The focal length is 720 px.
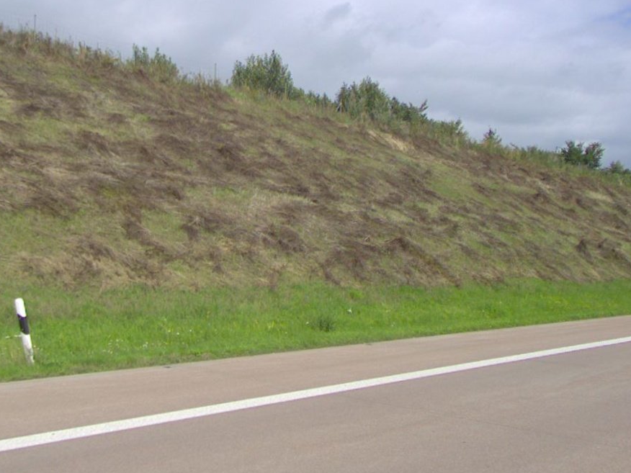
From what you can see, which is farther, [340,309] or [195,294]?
[340,309]

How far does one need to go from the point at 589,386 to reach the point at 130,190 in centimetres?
1408

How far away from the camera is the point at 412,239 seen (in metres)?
27.3

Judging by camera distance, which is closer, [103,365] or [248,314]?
[103,365]

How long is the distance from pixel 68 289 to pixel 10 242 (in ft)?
5.91

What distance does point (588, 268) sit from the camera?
37.7 m

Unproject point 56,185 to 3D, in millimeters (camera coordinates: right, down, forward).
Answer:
(-6895, -1346, 18341)

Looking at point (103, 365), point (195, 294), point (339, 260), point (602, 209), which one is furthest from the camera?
point (602, 209)

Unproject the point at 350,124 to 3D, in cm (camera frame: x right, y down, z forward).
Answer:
(181, -604, 4154)

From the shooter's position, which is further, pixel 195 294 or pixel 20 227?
pixel 195 294

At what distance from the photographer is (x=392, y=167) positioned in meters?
37.5

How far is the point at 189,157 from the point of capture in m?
25.0

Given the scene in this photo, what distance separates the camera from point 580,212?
49844 mm

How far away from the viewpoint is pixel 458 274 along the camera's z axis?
89.8ft

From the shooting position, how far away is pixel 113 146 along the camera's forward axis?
22361mm

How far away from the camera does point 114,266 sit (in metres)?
16.3

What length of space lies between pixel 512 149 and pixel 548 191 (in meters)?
10.9

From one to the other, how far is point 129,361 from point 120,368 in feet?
1.21

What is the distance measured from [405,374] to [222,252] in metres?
10.2

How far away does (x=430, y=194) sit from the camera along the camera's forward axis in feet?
119

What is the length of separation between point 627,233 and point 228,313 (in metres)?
40.1

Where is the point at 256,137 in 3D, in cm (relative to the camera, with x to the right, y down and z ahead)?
(-262, -413, 3101)

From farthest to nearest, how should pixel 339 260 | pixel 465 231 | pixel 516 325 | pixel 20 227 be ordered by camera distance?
1. pixel 465 231
2. pixel 339 260
3. pixel 516 325
4. pixel 20 227
